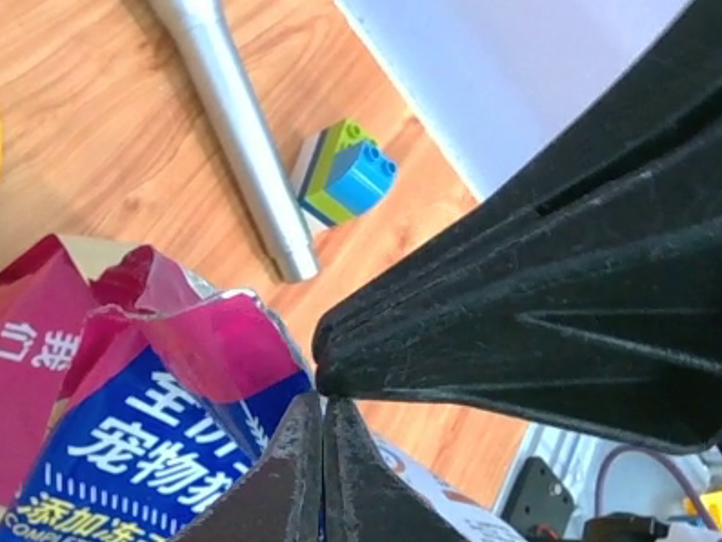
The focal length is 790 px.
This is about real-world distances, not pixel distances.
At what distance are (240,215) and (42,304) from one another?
0.238m

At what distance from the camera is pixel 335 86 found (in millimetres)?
608

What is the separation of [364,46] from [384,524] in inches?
23.46

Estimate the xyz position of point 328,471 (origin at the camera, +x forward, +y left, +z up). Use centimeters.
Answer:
(10.4, 0.5, -2.7)

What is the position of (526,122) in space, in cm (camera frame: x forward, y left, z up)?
(71.2, -14.6, 13.0)

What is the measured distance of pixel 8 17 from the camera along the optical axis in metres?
0.440

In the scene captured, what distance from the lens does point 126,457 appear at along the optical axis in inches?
8.60

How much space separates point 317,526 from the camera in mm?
87

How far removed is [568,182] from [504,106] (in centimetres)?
60.0

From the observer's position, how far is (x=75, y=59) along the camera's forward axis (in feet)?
1.519

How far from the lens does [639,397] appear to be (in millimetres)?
158

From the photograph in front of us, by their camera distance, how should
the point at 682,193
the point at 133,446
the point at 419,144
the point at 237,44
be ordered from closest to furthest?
the point at 682,193 < the point at 133,446 < the point at 237,44 < the point at 419,144

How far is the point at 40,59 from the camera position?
17.65 inches

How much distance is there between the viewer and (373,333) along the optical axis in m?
0.137

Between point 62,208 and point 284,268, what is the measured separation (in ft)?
0.483

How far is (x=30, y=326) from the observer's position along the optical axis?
0.950 feet

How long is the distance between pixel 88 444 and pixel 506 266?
138 millimetres

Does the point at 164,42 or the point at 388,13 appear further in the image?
the point at 388,13

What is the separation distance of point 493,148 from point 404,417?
0.942ft

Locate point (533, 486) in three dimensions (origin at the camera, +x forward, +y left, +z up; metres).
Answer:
(0.660, -0.145, -0.183)

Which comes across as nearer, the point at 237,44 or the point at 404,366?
the point at 404,366

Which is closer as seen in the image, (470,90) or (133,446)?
(133,446)

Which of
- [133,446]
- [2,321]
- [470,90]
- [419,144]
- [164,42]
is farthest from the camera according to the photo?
[470,90]
